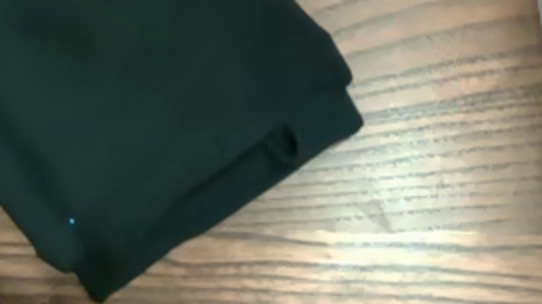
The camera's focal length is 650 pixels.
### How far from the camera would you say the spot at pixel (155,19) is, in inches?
9.7

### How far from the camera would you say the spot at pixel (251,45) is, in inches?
9.7

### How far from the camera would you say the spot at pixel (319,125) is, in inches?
10.1

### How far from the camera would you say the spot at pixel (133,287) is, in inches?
11.1

